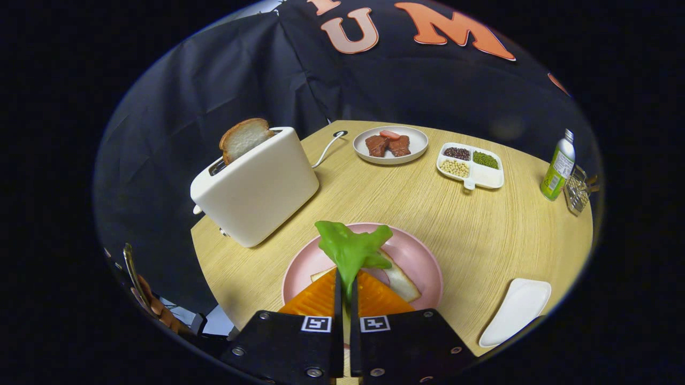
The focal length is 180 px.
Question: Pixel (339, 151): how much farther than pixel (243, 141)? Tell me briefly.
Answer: Roughly 11.3 inches.

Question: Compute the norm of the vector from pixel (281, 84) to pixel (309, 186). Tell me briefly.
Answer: Estimated: 35.4 inches.

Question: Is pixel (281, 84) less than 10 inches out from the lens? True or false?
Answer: false

